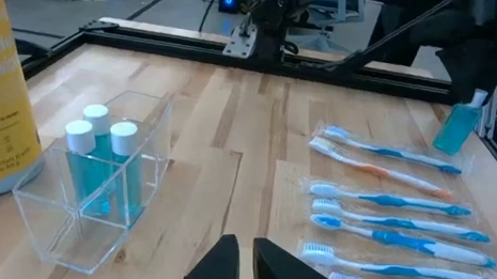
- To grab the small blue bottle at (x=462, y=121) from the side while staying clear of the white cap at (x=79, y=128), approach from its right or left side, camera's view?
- Right
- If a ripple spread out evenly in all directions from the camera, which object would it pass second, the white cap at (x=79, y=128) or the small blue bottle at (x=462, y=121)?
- The small blue bottle
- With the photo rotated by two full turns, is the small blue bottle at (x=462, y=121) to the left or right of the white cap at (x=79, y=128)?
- Right
